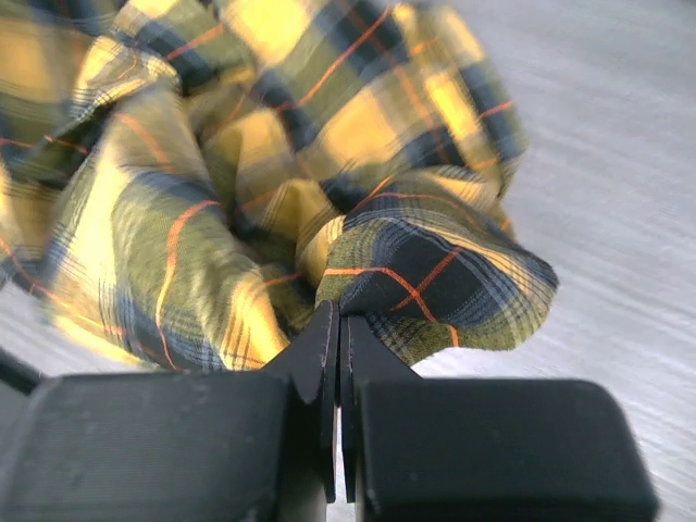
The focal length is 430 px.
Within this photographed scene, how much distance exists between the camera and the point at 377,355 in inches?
3.73

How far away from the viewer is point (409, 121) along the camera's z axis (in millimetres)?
313

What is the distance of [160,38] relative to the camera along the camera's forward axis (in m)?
0.319

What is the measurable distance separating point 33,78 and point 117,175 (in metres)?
0.228

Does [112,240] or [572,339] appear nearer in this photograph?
[112,240]

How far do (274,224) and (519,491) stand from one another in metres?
0.314

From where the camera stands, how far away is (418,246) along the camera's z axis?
0.477 feet

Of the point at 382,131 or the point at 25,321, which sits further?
the point at 25,321

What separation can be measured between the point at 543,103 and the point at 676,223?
12.7 cm

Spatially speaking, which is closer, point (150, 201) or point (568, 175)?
point (150, 201)

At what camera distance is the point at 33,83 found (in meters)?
0.332

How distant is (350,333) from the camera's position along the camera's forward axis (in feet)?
0.372

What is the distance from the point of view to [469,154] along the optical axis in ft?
1.000

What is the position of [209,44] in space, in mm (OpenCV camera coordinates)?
(-107, -165, 323)

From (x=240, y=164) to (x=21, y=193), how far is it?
175 mm

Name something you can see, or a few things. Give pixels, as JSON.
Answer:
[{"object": "plaid", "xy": [218, 195]}]

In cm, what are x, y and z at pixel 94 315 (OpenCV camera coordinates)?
(-12.1, 2.6, 20.0)

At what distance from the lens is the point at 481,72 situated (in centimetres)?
30.4
